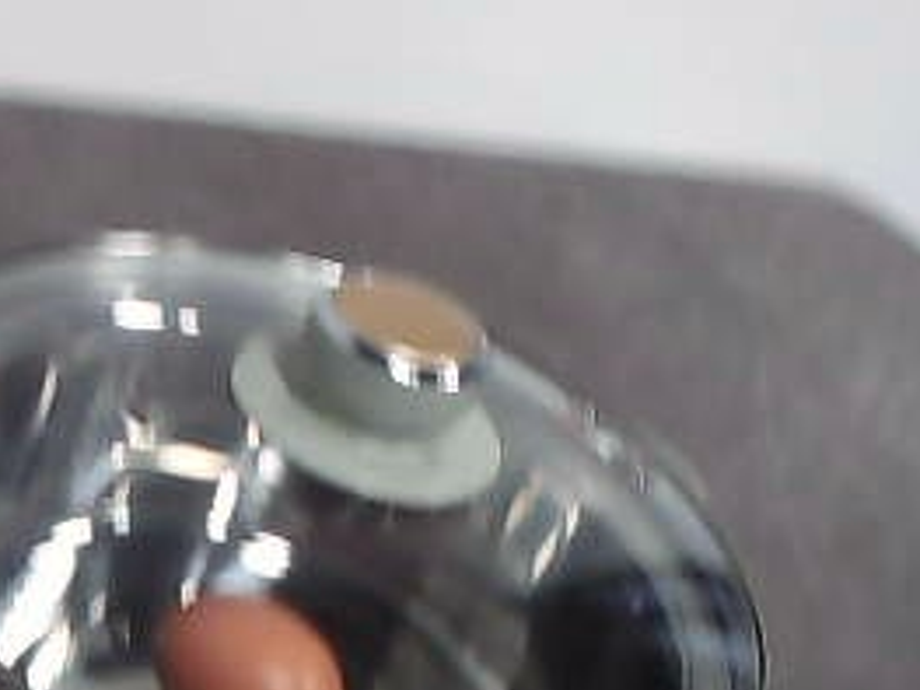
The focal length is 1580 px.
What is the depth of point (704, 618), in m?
0.443
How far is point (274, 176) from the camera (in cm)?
88.5
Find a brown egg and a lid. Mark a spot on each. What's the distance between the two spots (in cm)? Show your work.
Brown egg: at (253, 677), depth ≈ 42.9 cm
Lid: at (120, 429), depth ≈ 46.8 cm
Difference in the image plane ≈ 8.1 cm
Depth difference = 46.8 - 42.9 = 3.9 cm
Straight-line distance = √(difference in the image plane² + depth difference²) = √(8.1² + 3.9²) = 9.0 cm
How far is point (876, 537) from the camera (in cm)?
77.8
